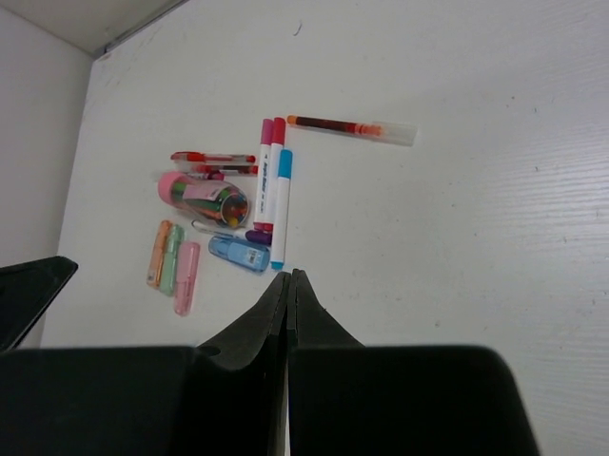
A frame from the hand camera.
From where this photo was taken, how far away is pixel [49, 127], in centimeters? Answer: 69.9 cm
Which lies at a shorter distance from the camera: pixel [280, 80] or pixel [567, 75]? Answer: pixel [567, 75]
What distance is pixel [226, 281] from the camera at, in centimeters? Answer: 40.7 cm
what depth is pixel [146, 285] at
In centimeters, please. Answer: 48.8 cm
What distance is pixel [473, 160] from the camera at, in centimeters? Answer: 28.5 cm
How much distance separates the camera from pixel [509, 253], in centimeters? Answer: 25.9 cm
